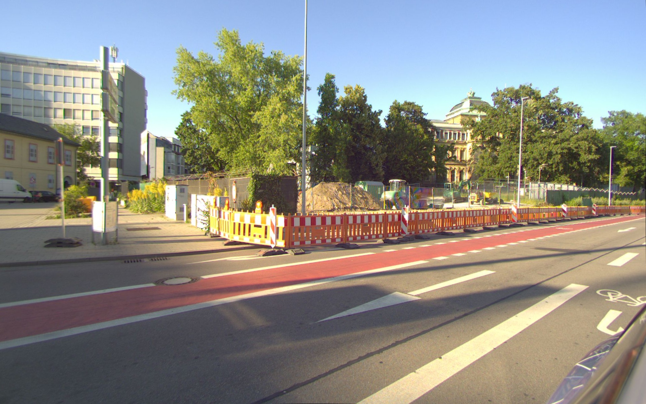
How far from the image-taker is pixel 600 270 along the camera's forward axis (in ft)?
23.2

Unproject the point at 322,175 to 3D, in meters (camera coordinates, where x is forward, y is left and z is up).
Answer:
(48.22, -0.58, 3.20)

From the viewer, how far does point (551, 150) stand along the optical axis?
5868cm

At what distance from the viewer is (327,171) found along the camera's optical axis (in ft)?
154

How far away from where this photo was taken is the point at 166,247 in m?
9.71

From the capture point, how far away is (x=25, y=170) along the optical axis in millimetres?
47771

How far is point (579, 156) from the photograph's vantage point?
61760 mm

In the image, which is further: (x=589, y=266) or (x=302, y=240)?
(x=302, y=240)

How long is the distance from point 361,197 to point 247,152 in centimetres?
1867

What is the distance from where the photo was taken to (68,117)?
2722 inches

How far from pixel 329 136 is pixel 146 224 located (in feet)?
115

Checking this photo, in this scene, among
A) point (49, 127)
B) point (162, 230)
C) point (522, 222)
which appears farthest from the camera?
point (49, 127)

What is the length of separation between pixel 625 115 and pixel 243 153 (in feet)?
294

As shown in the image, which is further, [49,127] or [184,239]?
[49,127]

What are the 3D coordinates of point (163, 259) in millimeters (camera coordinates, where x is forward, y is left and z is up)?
(8520, 3967, -1500)

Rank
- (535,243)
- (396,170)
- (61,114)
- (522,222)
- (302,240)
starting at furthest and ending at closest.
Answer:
(61,114), (396,170), (522,222), (535,243), (302,240)

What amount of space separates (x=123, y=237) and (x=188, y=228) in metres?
3.11

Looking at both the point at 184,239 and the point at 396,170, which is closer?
the point at 184,239

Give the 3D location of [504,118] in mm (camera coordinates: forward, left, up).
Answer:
(64225, -35762, 14838)

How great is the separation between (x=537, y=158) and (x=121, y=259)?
6890 centimetres

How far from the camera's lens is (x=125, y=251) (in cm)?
896

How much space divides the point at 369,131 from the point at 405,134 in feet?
19.4

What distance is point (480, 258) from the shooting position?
850 centimetres
